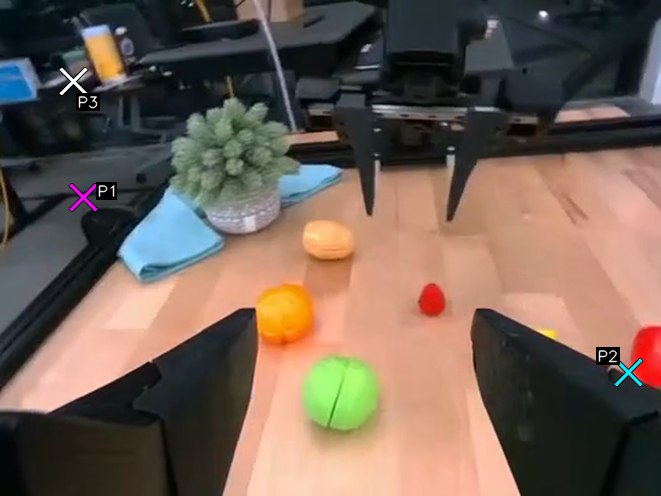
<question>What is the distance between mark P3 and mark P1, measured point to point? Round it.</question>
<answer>Straight line: 123 cm.</answer>
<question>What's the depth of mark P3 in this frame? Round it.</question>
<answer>Its depth is about 187 cm.</answer>
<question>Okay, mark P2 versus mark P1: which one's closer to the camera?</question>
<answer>Mark P2 sits closer.</answer>
